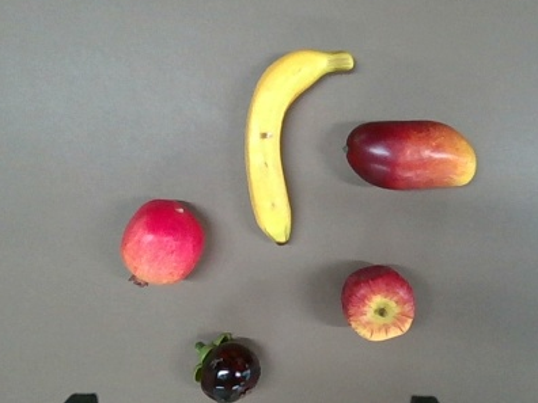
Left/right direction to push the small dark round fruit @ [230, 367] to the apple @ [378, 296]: right.
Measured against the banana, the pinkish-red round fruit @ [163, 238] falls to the left in the image.
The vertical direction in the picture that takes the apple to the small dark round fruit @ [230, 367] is down.
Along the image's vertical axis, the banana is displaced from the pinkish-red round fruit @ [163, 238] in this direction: up.
